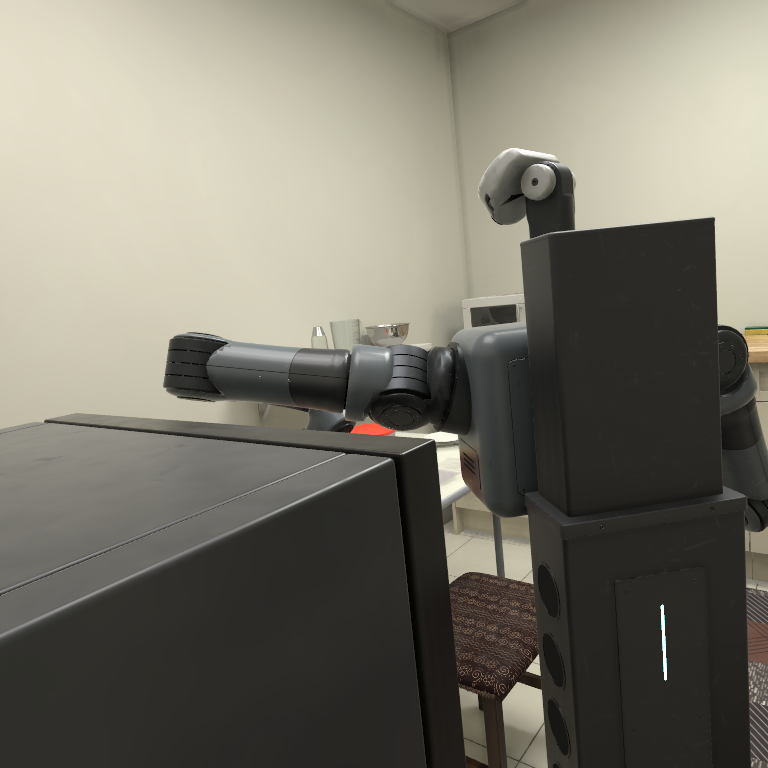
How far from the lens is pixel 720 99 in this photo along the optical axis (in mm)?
2499

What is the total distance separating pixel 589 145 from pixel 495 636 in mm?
2393

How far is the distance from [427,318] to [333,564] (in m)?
2.772

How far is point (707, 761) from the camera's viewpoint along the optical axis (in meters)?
0.674

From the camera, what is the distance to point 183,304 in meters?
1.927

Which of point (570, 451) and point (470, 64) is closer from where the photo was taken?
point (570, 451)

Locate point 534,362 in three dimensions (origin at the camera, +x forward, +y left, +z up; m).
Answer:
(0.677, -0.172, 0.025)

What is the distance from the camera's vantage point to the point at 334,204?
249.4cm

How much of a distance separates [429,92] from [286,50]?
40.02 inches

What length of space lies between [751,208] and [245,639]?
113.43 inches

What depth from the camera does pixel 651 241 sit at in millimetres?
607

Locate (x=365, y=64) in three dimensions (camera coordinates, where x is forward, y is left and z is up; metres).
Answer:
(2.651, 0.083, 1.433)

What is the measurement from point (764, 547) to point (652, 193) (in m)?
1.584

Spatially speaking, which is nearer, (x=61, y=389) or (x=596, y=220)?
(x=61, y=389)

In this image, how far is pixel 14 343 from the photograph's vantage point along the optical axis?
1.536m

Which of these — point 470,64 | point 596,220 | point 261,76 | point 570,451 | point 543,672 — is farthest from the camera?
point 470,64

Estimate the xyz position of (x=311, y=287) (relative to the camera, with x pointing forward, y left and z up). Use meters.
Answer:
(2.389, 0.293, 0.390)

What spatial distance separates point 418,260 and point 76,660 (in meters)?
2.876

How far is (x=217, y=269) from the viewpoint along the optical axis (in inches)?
79.97

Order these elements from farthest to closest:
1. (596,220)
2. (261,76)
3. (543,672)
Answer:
1. (596,220)
2. (261,76)
3. (543,672)

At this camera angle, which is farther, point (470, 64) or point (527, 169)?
point (470, 64)

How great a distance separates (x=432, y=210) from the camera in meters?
3.085

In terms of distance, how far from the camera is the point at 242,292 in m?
2.116
